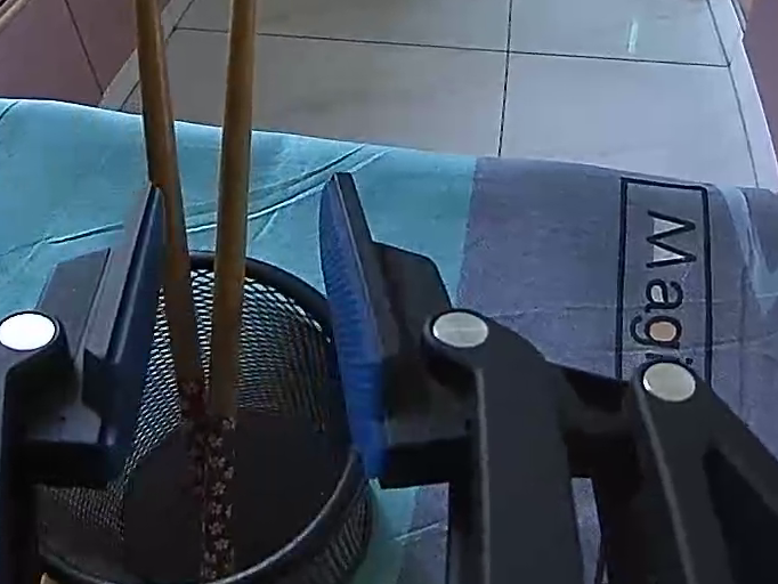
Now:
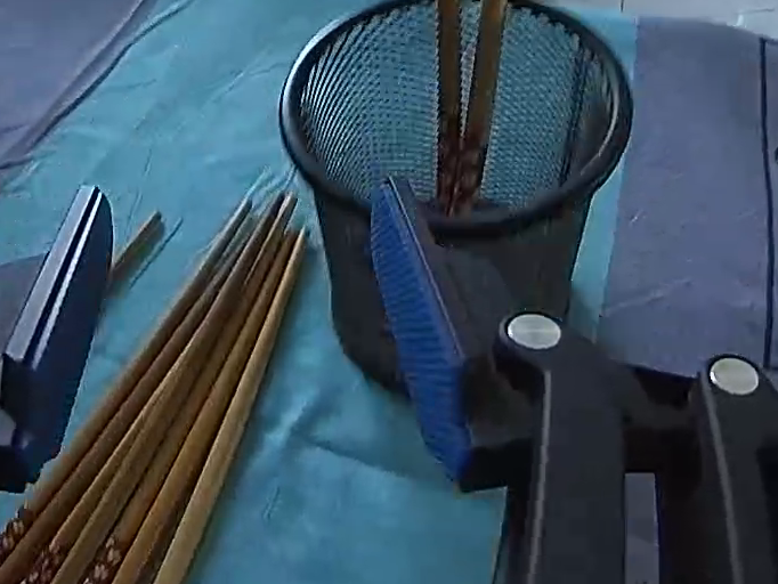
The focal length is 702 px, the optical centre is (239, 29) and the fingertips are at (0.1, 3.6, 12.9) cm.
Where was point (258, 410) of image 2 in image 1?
out of view
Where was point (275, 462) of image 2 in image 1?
out of view
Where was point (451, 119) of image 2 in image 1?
[193, 398]
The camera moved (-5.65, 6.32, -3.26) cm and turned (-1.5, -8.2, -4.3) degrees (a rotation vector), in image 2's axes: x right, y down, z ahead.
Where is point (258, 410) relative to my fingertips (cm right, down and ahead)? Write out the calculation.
In image 1: out of view, so can't triangulate
Depth by eye ≈ 20.3 cm
Right of the camera ≈ 0.6 cm
Down from the camera ≈ 12.3 cm
From the fingertips = (right, down, depth) − fingertips = (0.6, 12.3, 20.3) − (0.1, 3.6, 12.9) = (0.5, 8.7, 7.4) cm
If I closed now, would that point be between the fingertips? no
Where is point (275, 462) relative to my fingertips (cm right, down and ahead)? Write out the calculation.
In image 1: out of view, so can't triangulate
Depth by eye ≈ 18.7 cm
Right of the camera ≈ 1.1 cm
Down from the camera ≈ 13.4 cm
From the fingertips = (right, down, depth) − fingertips = (1.1, 13.4, 18.7) − (0.1, 3.6, 12.9) = (1.0, 9.8, 5.8) cm
If I closed now, would that point be between the fingertips? no
